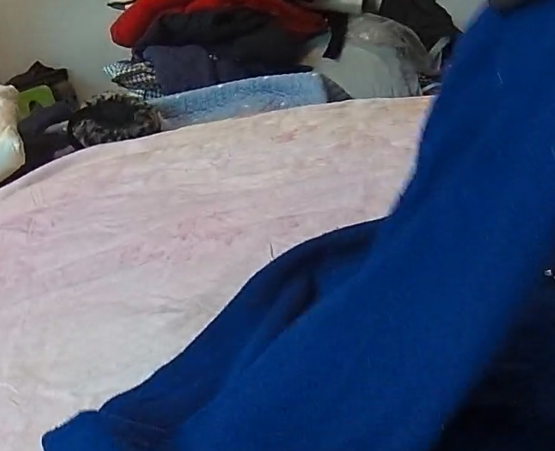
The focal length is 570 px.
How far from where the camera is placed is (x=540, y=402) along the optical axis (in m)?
0.21

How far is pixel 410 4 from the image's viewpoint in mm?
2087

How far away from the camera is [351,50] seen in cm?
190.3

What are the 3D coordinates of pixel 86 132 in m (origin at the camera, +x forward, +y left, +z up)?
(0.854, 0.294, 0.153)

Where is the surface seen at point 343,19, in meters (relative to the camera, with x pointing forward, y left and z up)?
(1.967, -0.225, 0.749)

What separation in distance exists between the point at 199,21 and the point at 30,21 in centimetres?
140.5

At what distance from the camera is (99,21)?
2.55 m

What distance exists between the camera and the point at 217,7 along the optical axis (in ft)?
5.56

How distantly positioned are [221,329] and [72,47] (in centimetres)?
270.6

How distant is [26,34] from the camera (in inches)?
103.99

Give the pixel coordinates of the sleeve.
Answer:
[468,266]

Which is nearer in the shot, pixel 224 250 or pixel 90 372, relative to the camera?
pixel 90 372

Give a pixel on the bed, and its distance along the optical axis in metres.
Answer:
[1, 312], 0.394 metres

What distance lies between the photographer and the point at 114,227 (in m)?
0.49

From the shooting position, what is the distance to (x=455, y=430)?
0.21 meters

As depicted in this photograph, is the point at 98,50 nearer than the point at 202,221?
No

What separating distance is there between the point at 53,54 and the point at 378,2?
5.144 feet

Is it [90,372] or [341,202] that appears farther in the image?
[341,202]

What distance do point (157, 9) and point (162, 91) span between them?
0.33 metres
